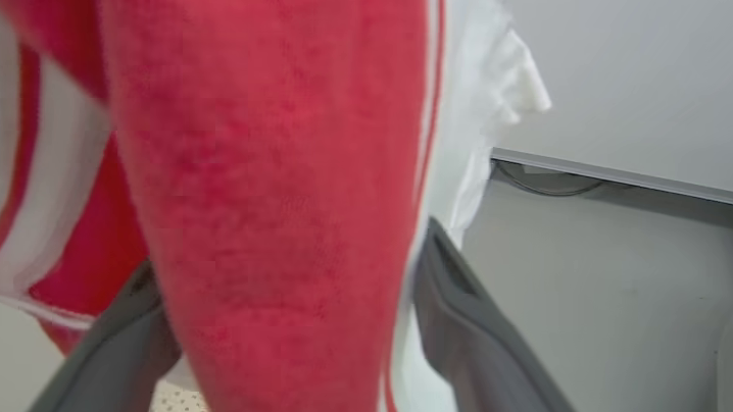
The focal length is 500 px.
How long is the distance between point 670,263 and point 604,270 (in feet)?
0.28

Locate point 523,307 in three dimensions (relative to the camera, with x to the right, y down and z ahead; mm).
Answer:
(190, 124, 636)

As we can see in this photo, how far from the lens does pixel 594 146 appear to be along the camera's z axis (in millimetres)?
670

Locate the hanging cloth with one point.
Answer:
(273, 173)

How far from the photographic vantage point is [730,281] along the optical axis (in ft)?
2.16

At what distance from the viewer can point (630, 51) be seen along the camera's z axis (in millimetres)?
570

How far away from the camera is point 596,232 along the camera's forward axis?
0.72m

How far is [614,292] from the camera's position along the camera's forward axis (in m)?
0.65

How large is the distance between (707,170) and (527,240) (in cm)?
22.6

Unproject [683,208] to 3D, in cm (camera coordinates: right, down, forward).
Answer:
(44.2, 0.3, 74.2)

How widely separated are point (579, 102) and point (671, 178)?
0.525 feet

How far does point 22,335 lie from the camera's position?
1.985ft

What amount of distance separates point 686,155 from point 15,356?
2.862 feet

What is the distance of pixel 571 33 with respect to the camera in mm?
576

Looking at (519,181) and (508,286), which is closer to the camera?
(508,286)

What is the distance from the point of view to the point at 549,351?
595 millimetres

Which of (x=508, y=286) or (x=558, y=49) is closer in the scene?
(x=558, y=49)
